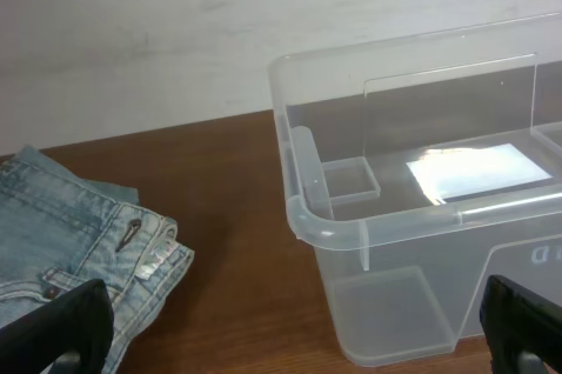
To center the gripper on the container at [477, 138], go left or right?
right
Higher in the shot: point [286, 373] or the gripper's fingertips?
the gripper's fingertips
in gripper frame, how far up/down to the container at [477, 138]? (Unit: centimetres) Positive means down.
10.2
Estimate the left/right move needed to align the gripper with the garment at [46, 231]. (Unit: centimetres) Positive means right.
-19.2
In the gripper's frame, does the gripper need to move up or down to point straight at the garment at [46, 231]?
down
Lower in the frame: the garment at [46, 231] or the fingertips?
the fingertips
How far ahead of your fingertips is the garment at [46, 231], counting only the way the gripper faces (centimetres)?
16.5
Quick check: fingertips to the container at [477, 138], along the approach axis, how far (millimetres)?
354
